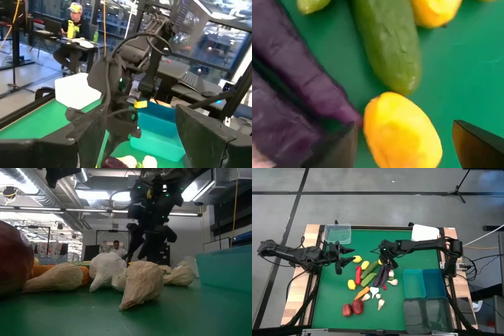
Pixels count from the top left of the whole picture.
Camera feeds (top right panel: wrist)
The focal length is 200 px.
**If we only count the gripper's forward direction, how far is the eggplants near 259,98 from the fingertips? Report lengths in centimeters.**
2.0cm

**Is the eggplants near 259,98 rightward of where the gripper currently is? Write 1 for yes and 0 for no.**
0

